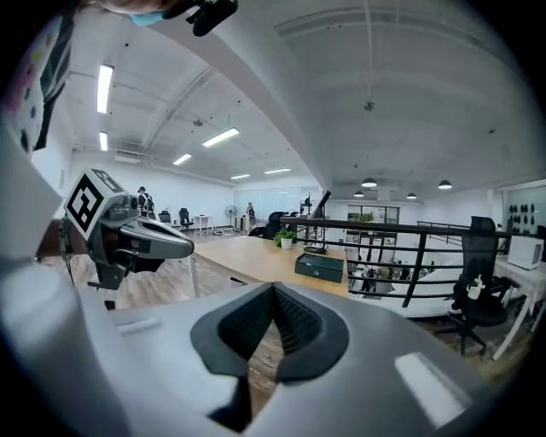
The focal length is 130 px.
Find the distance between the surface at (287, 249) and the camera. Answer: 114.2 cm.
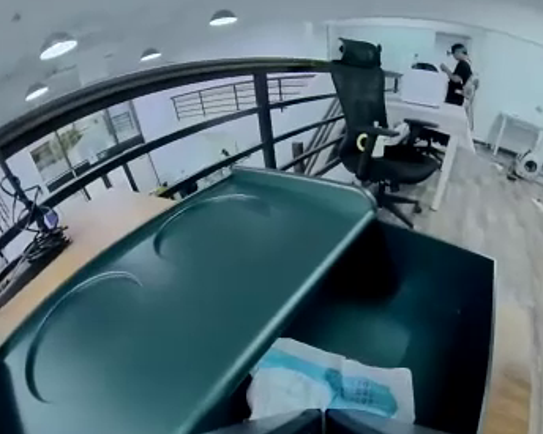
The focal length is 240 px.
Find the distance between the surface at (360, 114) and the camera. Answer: 150.4 cm.
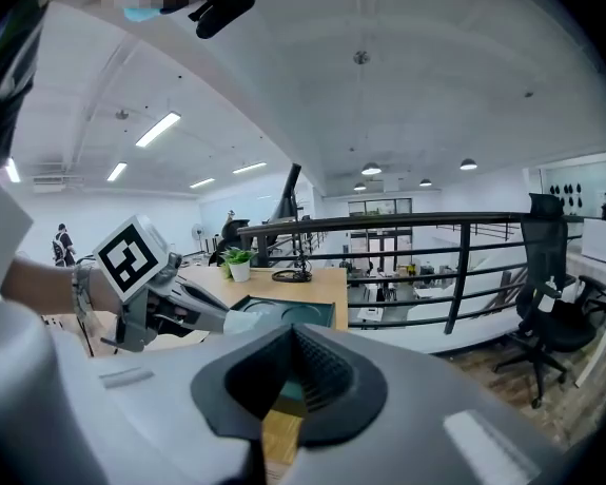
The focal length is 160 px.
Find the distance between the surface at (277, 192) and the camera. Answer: 540.0 cm.
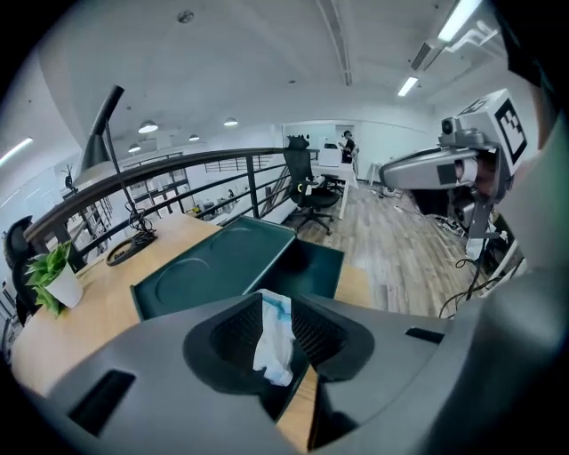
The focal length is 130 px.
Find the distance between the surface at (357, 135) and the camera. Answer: 413.7 cm.
